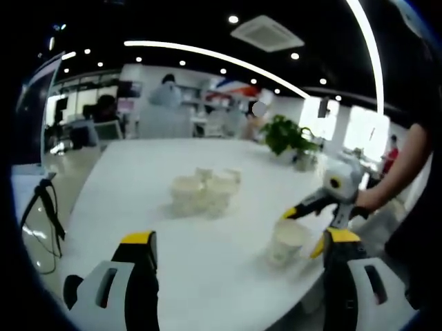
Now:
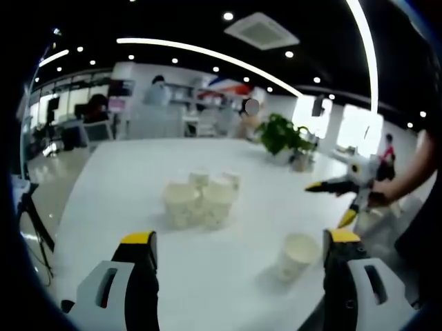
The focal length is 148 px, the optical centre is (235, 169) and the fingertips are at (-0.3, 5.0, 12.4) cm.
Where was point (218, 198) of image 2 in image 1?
[221, 190]
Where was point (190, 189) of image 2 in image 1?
[196, 181]
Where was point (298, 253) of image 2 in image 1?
[288, 237]
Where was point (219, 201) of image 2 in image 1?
[221, 193]
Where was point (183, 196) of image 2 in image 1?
[189, 186]
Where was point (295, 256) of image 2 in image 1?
[285, 240]
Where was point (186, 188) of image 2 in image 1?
[192, 180]
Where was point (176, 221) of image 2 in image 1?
[182, 208]
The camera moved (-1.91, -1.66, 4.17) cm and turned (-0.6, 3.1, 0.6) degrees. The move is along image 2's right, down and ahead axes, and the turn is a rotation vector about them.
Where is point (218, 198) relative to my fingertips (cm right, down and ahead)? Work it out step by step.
Same point in image 1: (221, 190)
Lens distortion: too large to triangulate
Depth by eye ≈ 30.0 cm
Right of the camera ≈ -3.6 cm
Down from the camera ≈ 5.9 cm
Offset = (right, down, depth) - fingertips = (-3.6, 5.9, 30.0) - (-0.3, 5.0, 12.4) = (-3.3, 0.9, 17.6) cm
Between the fingers? no
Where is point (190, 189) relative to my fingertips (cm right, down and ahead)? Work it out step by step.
Same point in image 1: (196, 181)
Lens distortion: small
With the camera's turn undone = (196, 181) rotated by (0.6, -3.1, -0.6) degrees = (187, 180)
Parallax in y = 180 - 189 = -9 px, too small to triangulate
Depth by eye ≈ 30.9 cm
Right of the camera ≈ -10.0 cm
Down from the camera ≈ 4.3 cm
Offset = (right, down, depth) - fingertips = (-10.0, 4.3, 30.9) - (-0.3, 5.0, 12.4) = (-9.7, -0.7, 18.5) cm
Between the fingers? no
